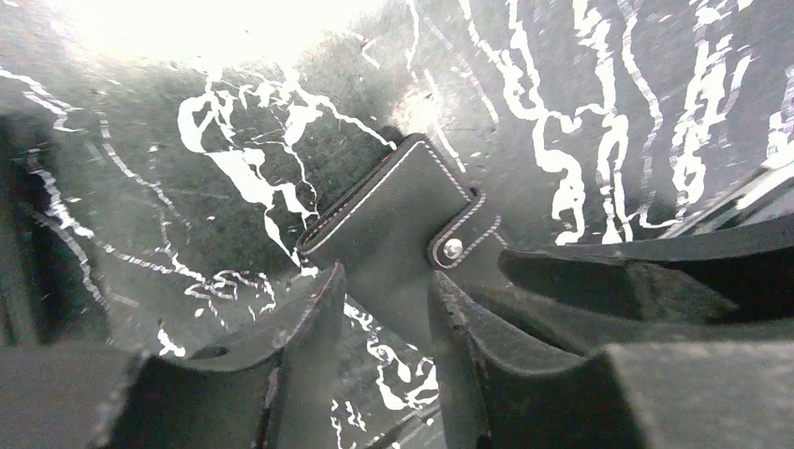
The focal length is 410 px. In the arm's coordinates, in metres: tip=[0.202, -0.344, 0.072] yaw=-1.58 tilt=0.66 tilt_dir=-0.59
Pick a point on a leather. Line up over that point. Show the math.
Leather: pixel (409, 210)
Going straight down, the gripper lands at: (350, 242)
Offset right in the picture ≈ 0.027 m
Offset up in the picture ≈ 0.012 m
Picture right, in the arm's axes = (cos(yaw), sin(yaw)) = (cos(-1.58), sin(-1.58)) = (-0.009, -1.000)
Picture up, in the arm's axes = (-sin(yaw), cos(yaw)) = (1.000, -0.009)
Move = offset right × picture right + offset up × picture up = 0.027 × (-0.009, -1.000) + 0.012 × (1.000, -0.009) = (0.012, -0.027) m
Goal = tip + move = (0.202, -0.344) + (0.012, -0.027) = (0.214, -0.371) m
Length of the move = √(0.012² + (-0.027)²) = 0.030 m
Lined up before the move (within 0.02 m)? 0.030 ≥ 0.02, so no
